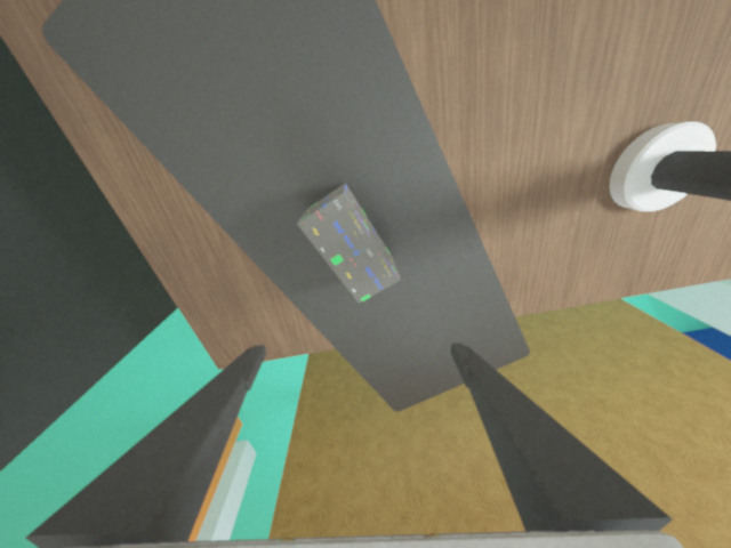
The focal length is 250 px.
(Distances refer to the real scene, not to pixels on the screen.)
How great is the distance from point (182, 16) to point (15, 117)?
1.505 ft

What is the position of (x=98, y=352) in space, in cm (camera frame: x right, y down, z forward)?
(-49.2, 14.4, 46.2)

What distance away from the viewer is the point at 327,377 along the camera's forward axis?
77.2 cm

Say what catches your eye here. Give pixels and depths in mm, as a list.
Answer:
- box (350, 243): 249 mm

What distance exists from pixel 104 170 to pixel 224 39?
186 mm

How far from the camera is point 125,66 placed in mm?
228

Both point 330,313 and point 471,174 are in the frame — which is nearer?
point 471,174

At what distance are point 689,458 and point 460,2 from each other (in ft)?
2.603

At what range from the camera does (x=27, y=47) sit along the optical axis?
220 millimetres

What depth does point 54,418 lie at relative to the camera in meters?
0.387

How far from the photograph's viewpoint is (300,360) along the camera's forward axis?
61.47 inches

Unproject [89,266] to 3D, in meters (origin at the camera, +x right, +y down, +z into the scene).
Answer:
(-0.522, -0.014, 0.474)

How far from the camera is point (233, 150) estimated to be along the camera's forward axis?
26.2cm

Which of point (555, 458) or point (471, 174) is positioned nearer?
point (555, 458)

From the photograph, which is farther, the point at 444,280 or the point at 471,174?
the point at 444,280

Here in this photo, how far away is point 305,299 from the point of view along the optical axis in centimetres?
34.8

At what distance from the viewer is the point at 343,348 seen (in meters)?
0.392

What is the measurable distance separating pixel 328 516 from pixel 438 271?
1.687 ft
